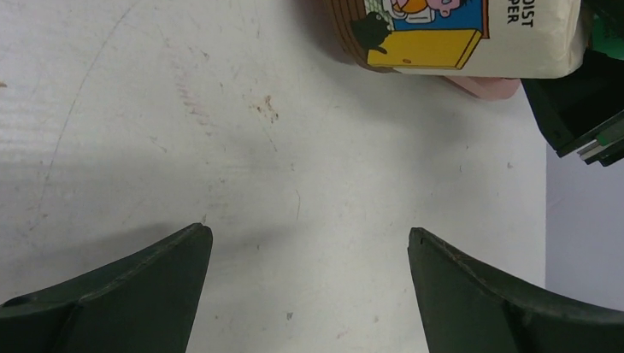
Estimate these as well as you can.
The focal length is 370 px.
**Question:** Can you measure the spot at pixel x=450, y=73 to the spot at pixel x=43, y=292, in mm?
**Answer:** Approx. 189 millimetres.

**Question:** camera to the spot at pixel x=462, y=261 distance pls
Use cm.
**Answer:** Approx. 10.2 centimetres.

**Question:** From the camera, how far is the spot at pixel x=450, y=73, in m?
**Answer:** Approx. 0.192 metres.

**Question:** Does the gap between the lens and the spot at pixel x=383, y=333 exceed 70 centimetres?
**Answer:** No.

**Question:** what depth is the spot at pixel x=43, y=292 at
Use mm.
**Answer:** Approx. 79 millimetres.

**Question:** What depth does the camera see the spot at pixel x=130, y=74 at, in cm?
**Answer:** Approx. 16.7 centimetres.

